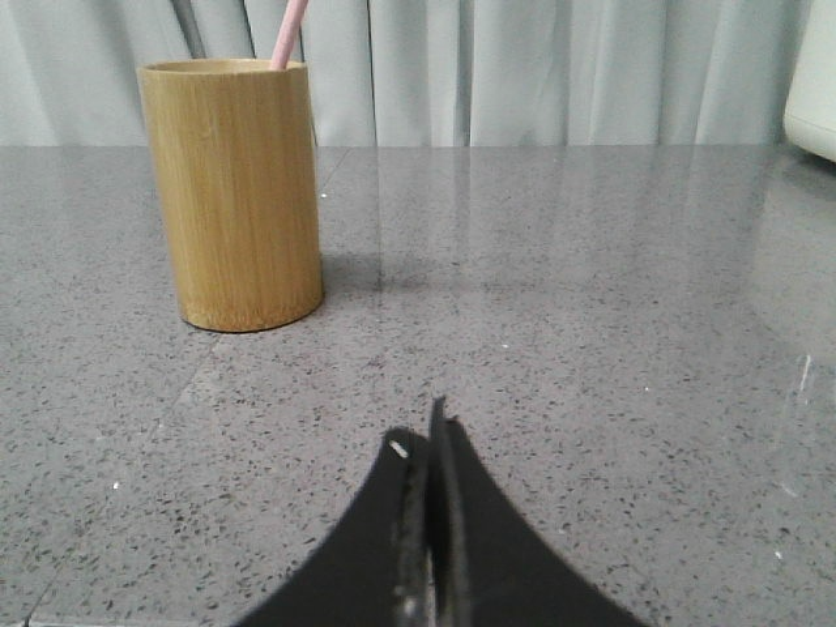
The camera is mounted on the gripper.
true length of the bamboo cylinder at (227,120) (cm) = 15.0
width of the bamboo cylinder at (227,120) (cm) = 7.6
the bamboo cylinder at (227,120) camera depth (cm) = 29.6
